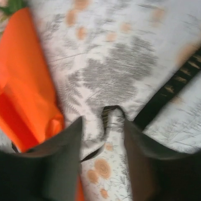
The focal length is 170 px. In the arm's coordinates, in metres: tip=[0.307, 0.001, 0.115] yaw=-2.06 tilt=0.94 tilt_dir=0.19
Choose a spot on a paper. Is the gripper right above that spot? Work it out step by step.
Paper: pixel (24, 83)
Spot straight below the gripper: (152, 103)
Error right in the image: about -0.250 m
Error up in the image: about 0.016 m
Image right, in the arm's axes = (cos(yaw), sin(yaw)) = (cos(-2.06), sin(-2.06)) = (-0.470, -0.883)
Image up, in the arm's axes = (-sin(yaw), cos(yaw)) = (0.883, -0.470)
Move = error right * image right + error up * image up = -0.250 * (-0.470, -0.883) + 0.016 * (0.883, -0.470) = (0.132, 0.213) m
Goal = tip + move = (0.307, 0.001) + (0.132, 0.213) = (0.439, 0.214) m
Length of the move = sqrt(0.132^2 + 0.213^2) = 0.251 m
Lined up (within 0.02 m)? 0.251 >= 0.02, so no
